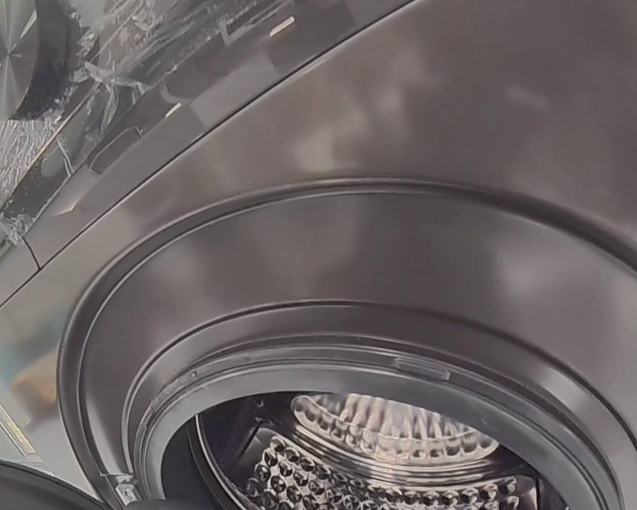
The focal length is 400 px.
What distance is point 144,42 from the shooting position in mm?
124

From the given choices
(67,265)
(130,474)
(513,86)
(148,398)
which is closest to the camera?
(513,86)

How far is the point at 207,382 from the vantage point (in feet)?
0.625

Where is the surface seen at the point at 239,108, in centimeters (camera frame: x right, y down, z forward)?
(-2.4, -5.0, 13.3)

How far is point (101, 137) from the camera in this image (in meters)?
0.145

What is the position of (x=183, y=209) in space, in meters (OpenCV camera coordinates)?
(-0.053, -0.019, 0.155)

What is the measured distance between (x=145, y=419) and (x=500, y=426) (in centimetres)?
19.7

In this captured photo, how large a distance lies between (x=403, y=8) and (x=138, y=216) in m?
0.125

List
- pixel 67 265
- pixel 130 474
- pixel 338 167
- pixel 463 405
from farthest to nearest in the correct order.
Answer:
pixel 130 474 > pixel 67 265 > pixel 463 405 > pixel 338 167

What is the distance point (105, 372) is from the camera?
0.217 metres

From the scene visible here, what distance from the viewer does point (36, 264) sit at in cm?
18.7

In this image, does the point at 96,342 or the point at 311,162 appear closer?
the point at 311,162

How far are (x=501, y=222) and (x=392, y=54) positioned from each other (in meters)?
0.060

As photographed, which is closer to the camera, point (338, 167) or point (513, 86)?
point (513, 86)

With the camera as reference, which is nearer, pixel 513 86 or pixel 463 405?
pixel 513 86

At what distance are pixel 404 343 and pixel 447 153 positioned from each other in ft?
0.241

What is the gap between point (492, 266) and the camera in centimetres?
13.9

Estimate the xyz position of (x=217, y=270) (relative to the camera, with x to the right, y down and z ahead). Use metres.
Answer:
(-0.042, 0.006, 0.168)

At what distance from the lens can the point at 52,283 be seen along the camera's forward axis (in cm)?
19.1

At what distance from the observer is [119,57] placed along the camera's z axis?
128 millimetres

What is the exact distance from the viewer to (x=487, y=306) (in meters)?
0.146

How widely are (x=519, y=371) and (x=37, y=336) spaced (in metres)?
0.272

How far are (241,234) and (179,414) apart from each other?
121mm
